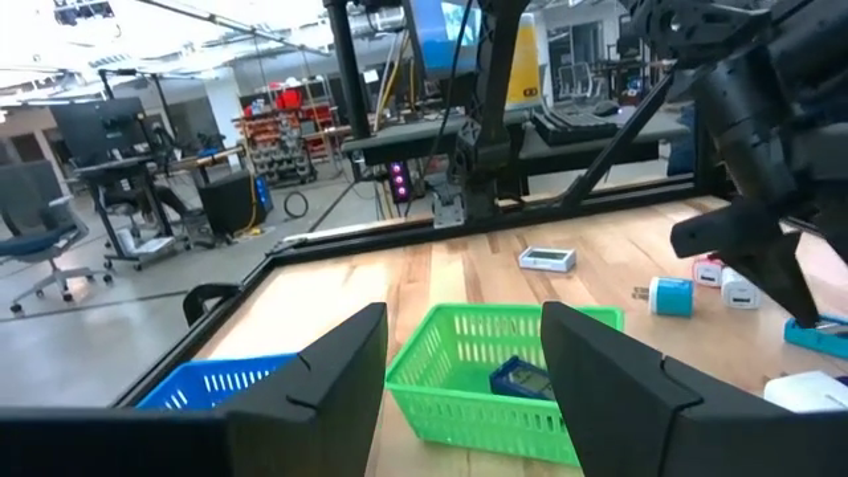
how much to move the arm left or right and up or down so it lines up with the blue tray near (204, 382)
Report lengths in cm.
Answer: 19.4 to the left, then 17.2 down
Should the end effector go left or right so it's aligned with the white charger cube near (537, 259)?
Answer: right
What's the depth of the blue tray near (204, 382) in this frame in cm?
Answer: 34.9
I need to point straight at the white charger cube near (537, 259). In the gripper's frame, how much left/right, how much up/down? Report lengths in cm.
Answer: 12.5 to the right, then 14.7 down
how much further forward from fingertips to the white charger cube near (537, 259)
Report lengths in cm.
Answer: 40.0
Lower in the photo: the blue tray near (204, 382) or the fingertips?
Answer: the blue tray near (204, 382)
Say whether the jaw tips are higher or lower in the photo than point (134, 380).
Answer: higher
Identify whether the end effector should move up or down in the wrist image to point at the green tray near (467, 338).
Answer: down
